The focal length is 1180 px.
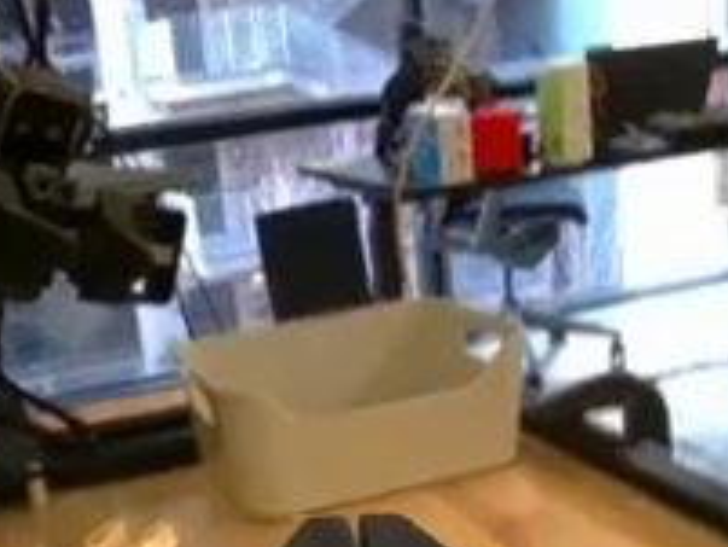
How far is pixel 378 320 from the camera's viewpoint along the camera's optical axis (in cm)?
80.8

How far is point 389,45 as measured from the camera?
12.702 ft

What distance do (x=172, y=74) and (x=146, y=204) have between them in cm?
315.2

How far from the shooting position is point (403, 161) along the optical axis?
2526 millimetres

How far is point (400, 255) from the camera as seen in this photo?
2.718 metres

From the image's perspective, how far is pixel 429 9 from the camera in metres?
3.886

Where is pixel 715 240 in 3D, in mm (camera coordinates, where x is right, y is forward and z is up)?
(1171, 4103, 101)

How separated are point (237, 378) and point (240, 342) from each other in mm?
24

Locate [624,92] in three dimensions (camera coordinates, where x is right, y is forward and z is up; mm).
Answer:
(580, 2755, 404)

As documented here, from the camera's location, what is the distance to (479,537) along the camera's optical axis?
2.023ft

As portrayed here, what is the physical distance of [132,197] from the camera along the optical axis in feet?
2.026

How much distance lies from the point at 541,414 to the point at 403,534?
0.660 metres

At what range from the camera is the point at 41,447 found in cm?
74.3

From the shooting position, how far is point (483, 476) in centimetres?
69.8

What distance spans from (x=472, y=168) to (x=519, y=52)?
1574 millimetres

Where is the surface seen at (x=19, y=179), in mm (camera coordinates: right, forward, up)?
(-182, 608, 49)

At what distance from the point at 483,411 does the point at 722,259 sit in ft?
11.852

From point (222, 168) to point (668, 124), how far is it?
1502mm
